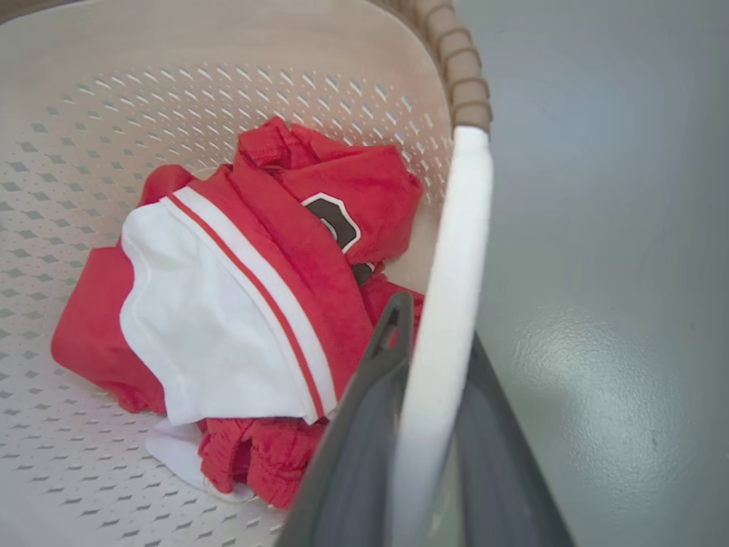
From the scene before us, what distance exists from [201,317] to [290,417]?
0.07 metres

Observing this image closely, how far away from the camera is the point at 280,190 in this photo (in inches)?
8.06

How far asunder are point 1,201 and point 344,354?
0.696 feet

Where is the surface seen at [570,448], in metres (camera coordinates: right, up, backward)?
(0.119, -0.102, -0.201)

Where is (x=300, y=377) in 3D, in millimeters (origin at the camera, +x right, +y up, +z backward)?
(-29, -49, -179)

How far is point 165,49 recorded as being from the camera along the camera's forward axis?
0.19 meters

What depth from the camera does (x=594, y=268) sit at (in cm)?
21.4

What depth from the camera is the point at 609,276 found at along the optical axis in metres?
0.21

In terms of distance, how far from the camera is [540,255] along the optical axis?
0.736ft

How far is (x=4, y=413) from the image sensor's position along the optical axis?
0.695 ft

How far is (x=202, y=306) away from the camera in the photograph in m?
0.19

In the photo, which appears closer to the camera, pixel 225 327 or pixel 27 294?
pixel 225 327

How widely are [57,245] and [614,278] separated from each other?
13.75 inches

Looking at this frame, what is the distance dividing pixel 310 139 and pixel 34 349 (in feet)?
0.69

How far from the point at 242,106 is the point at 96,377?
0.18 m

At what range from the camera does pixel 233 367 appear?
18.6cm

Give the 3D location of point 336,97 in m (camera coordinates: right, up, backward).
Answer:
(-0.013, 0.086, -0.181)

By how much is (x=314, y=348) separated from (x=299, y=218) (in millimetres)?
68

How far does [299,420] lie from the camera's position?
18.7 centimetres
